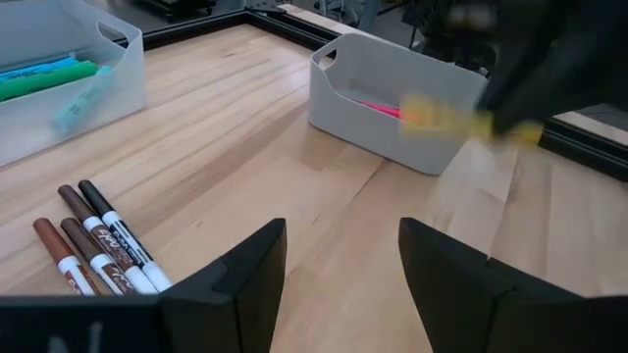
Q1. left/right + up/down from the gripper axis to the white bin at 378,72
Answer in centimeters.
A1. 7.5 centimeters right, 4.6 centimeters up.

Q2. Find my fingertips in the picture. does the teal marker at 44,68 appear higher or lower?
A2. Higher.

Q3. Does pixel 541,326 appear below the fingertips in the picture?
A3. Yes.

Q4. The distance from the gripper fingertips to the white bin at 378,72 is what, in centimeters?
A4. About 38.3 centimeters.

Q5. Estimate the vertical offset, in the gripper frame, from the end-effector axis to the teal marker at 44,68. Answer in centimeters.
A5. 5.3 centimeters up.

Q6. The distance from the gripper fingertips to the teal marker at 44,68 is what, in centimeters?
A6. About 43.0 centimeters.

